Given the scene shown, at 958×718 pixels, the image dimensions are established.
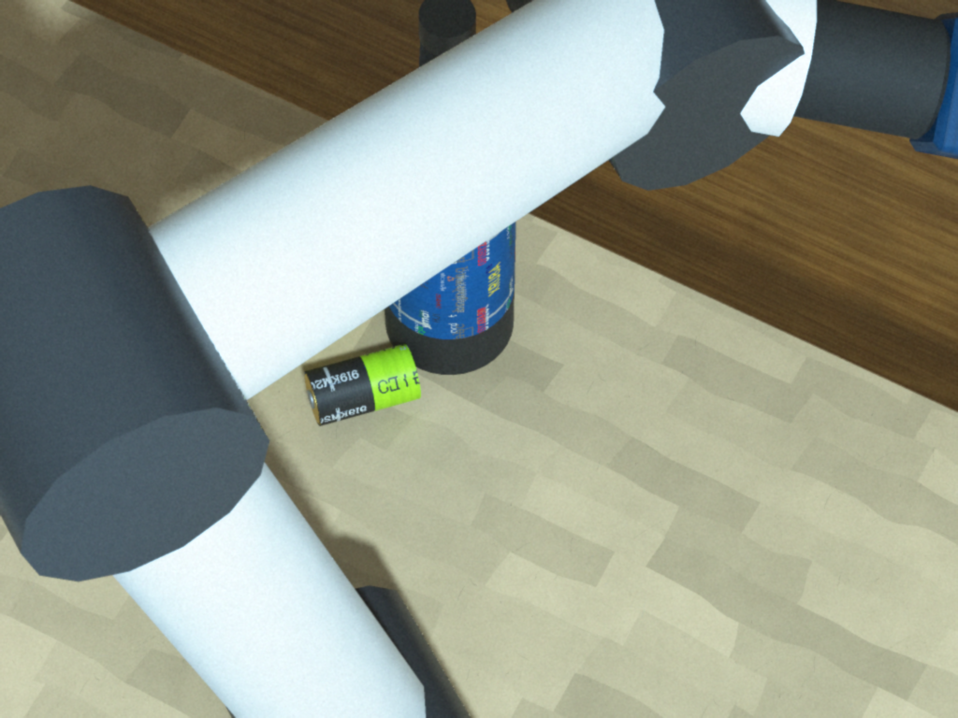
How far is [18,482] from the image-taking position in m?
1.44

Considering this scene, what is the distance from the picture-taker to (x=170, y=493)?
1476 millimetres

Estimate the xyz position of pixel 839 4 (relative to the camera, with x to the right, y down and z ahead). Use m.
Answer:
(0.176, -0.173, 1.824)

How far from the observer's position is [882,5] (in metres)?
2.40

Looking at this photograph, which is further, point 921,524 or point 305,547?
point 921,524

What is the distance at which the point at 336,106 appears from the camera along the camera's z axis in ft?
9.37

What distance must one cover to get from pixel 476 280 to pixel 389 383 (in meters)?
0.09

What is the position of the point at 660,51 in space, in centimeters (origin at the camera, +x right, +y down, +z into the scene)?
(8.5, -14.4, 175.4)

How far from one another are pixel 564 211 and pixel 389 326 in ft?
2.12

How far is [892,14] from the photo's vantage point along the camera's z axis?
1828 millimetres

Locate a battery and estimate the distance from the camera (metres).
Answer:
(362, 384), 2.141 metres

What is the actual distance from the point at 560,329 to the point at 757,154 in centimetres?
46.0

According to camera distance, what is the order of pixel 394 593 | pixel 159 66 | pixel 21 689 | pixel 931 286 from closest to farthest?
pixel 394 593
pixel 21 689
pixel 159 66
pixel 931 286

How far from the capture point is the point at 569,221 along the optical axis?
2.81 metres

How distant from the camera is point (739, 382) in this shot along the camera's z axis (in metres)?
2.18

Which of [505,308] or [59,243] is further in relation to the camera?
[505,308]

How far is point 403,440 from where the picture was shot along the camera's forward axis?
2.16 metres

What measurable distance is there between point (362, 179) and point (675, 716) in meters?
0.57
